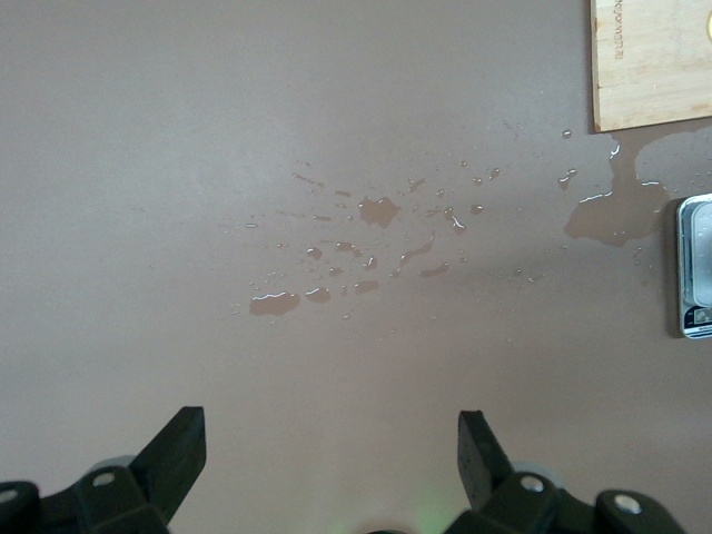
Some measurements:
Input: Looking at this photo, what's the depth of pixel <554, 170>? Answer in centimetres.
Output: 58.2 cm.
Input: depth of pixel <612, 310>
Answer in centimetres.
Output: 62.3 cm.
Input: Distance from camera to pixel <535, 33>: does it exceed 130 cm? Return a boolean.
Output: False
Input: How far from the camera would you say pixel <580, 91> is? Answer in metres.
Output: 0.560 m.
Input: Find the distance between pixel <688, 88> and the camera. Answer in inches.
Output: 21.7 in.
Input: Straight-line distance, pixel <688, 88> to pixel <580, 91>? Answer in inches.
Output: 5.3 in.
